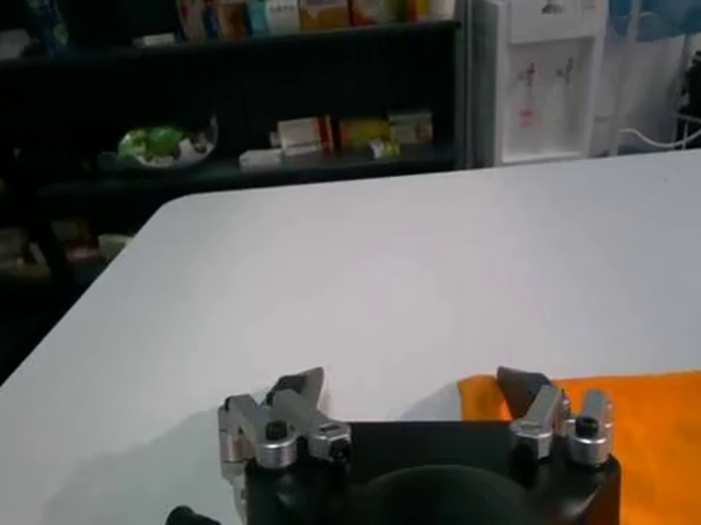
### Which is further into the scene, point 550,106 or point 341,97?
point 341,97

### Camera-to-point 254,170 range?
153 centimetres

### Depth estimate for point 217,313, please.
31 centimetres

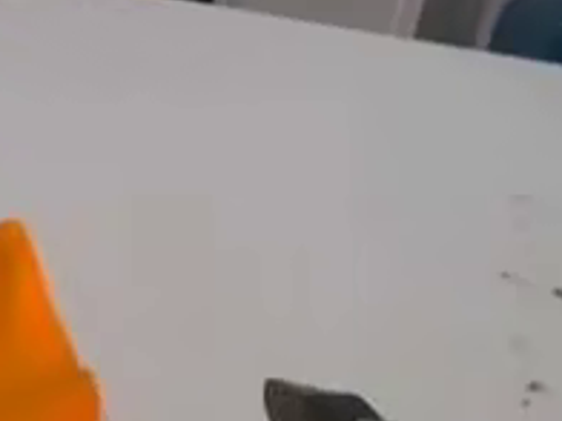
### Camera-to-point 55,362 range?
26 centimetres

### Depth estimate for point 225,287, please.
30 centimetres

